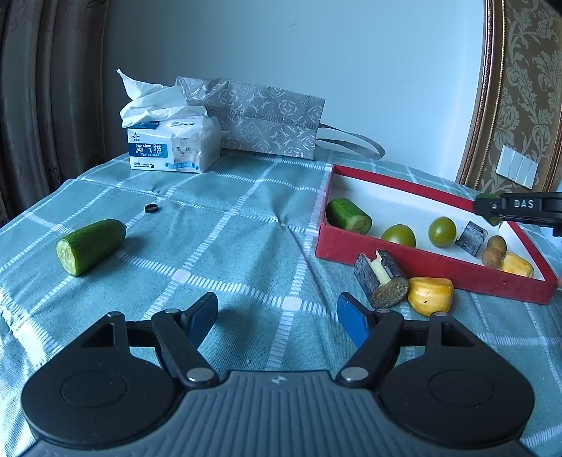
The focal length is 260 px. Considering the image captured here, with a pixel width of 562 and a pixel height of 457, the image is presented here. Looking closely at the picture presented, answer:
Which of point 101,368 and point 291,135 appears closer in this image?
point 101,368

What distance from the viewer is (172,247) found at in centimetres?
22.1

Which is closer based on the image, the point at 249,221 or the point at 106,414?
the point at 106,414

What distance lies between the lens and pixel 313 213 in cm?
30.1

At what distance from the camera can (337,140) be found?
1.811 feet

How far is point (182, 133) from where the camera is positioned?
335 millimetres

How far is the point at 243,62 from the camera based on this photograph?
65.6cm

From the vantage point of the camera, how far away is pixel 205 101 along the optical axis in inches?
16.54

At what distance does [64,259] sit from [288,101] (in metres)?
0.414

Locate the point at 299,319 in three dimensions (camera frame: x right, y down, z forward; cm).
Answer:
(1.4, 5.7, 17.0)

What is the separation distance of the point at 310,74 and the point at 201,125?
18.57 inches

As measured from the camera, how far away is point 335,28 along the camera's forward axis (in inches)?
21.80

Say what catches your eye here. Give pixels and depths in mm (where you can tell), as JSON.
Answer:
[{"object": "grey patterned bag", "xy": [260, 123], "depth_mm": 449}, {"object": "small black ring", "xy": [150, 208]}, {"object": "red box", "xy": [322, 239], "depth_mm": 219}, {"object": "tissue pack", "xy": [174, 147], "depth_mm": 344}]

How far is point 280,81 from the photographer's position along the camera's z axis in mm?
668

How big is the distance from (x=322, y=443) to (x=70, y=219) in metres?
0.327

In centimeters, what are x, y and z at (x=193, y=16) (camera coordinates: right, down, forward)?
(-26.8, -69.1, 58.7)

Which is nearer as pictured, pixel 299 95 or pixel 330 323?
pixel 330 323

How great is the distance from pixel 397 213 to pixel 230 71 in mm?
654
